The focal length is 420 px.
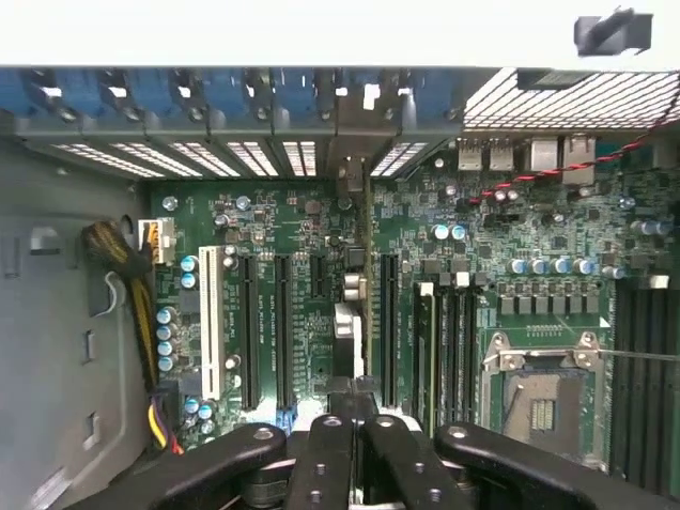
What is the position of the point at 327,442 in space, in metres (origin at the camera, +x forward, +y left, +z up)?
(0.100, 0.003, -0.045)

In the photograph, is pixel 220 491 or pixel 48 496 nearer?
pixel 220 491

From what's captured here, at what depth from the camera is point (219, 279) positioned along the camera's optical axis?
9.36 inches

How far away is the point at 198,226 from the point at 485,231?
0.17 meters

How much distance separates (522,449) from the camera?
93 millimetres

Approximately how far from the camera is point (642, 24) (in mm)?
99

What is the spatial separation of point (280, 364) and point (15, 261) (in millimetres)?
144

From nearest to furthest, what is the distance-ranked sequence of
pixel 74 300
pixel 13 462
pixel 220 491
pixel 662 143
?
pixel 220 491
pixel 13 462
pixel 74 300
pixel 662 143

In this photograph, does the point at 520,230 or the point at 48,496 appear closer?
the point at 48,496

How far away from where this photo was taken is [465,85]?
12.5 centimetres

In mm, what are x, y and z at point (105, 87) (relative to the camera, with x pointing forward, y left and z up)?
(123, 69, 49)

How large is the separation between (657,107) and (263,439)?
20.0cm

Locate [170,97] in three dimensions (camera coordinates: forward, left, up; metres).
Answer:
(0.122, 0.049, 0.046)

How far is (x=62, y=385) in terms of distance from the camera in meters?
0.17

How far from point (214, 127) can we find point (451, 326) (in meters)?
0.18

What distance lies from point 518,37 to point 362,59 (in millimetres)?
36

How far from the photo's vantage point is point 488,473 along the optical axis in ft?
0.30

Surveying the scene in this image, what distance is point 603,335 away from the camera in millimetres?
257

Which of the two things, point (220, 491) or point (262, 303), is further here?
point (262, 303)

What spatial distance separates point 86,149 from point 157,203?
9.0cm

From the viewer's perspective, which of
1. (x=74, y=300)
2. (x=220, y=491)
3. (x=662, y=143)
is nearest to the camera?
(x=220, y=491)

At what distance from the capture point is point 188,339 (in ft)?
0.80

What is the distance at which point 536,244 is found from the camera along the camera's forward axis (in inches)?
9.94
